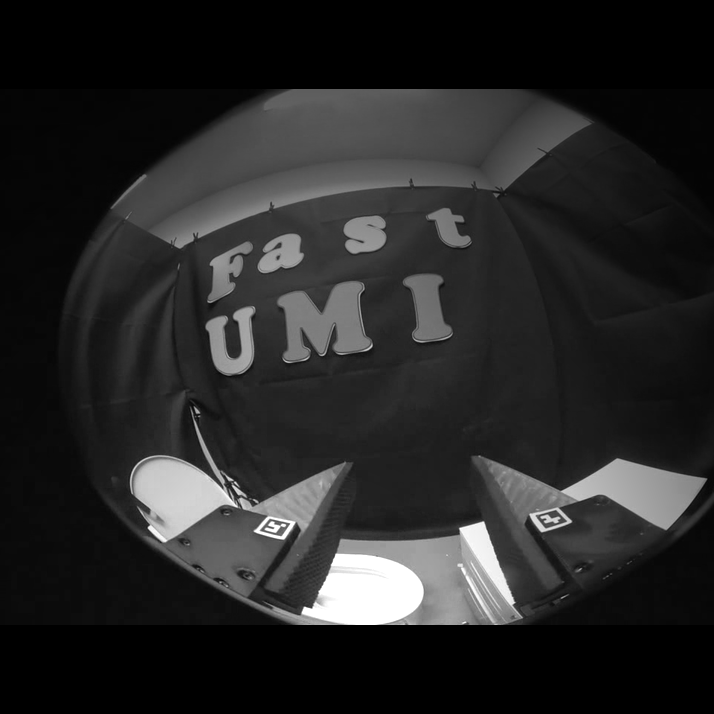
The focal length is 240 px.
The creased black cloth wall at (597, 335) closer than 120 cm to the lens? Yes
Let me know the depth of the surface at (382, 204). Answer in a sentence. The camera sees the surface at (382, 204) at a depth of 100.3 cm.
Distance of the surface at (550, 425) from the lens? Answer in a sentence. The depth of the surface at (550, 425) is 75.4 cm.
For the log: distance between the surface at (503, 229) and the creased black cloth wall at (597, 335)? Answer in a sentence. Taking depth into account, the surface at (503, 229) and the creased black cloth wall at (597, 335) are 75.6 cm apart.
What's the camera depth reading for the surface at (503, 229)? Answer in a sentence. The z-distance from the camera to the surface at (503, 229) is 86.9 cm.
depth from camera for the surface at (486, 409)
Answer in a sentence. Along the camera's viewing axis, the surface at (486, 409) is 88.9 cm out.
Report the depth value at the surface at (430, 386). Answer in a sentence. The surface at (430, 386) has a depth from the camera of 93.5 cm.
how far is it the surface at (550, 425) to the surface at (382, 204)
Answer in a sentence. The surface at (550, 425) and the surface at (382, 204) sit about 149.6 cm from each other.
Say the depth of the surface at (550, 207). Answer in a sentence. The scene depth at the surface at (550, 207) is 58.7 cm.
